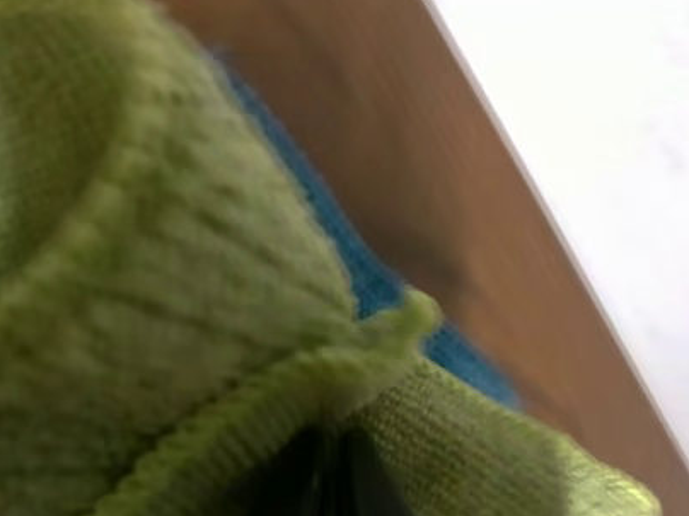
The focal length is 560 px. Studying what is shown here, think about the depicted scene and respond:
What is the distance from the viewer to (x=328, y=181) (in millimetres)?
208

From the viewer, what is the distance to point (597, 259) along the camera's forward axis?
12.93 inches

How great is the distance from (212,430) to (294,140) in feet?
0.432

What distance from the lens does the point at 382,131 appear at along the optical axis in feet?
0.741

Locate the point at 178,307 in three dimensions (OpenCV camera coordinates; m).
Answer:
(-0.026, 0.008, 0.084)

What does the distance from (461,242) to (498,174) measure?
0.145ft

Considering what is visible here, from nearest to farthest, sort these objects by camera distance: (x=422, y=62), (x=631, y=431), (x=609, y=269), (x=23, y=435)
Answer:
(x=23, y=435)
(x=422, y=62)
(x=609, y=269)
(x=631, y=431)

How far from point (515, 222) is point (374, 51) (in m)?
0.114

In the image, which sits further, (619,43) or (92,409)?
(619,43)

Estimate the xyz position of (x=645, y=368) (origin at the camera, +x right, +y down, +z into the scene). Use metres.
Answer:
(0.202, 0.074, 0.377)

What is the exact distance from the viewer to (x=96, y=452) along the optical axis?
0.082m

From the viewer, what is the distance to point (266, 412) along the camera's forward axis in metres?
0.091

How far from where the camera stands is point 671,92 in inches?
9.73

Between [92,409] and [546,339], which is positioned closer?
[92,409]

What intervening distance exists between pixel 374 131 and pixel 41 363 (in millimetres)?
171

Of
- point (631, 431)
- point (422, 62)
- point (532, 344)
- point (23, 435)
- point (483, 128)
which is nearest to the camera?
point (23, 435)

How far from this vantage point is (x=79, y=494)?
0.267ft

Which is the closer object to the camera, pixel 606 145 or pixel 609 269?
pixel 606 145

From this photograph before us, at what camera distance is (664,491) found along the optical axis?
1.261 feet

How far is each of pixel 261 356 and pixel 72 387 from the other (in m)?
0.031

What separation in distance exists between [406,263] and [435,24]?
0.356ft

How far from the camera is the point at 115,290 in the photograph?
7.7 cm

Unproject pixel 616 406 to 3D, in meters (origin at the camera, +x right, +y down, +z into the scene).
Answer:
(0.166, 0.091, 0.343)
